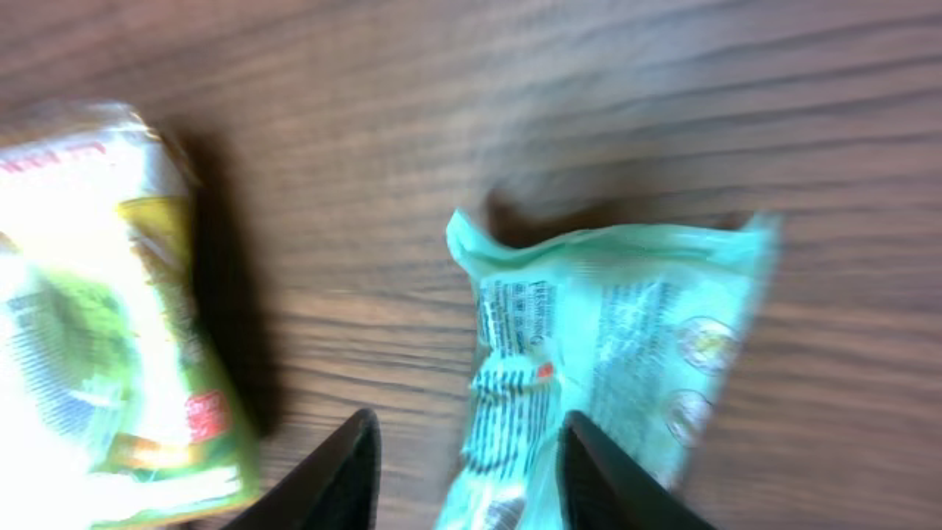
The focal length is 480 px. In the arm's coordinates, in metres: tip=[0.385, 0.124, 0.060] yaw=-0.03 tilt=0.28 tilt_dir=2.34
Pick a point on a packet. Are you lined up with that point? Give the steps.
Packet: pixel (615, 306)
Where the gripper would land: (493, 359)
Gap right in the picture ~ 0.031 m
Gap up in the picture ~ 0.016 m
Picture right, in the arm's axes = (cos(yaw), sin(yaw)) = (cos(-0.03), sin(-0.03)) = (1.000, -0.030)
Picture up, in the arm's axes = (-sin(yaw), cos(yaw)) = (0.030, 1.000)
Move = gap right * picture right + gap up * picture up = 0.031 * (1.000, -0.030) + 0.016 * (0.030, 1.000) = (0.031, 0.015) m
Target = tip + move = (0.385, 0.124) + (0.031, 0.015) = (0.416, 0.139) m
Distance to move = sqrt(0.031**2 + 0.015**2) = 0.034 m
Lined up (within 0.02 m)? 0.034 >= 0.02, so no
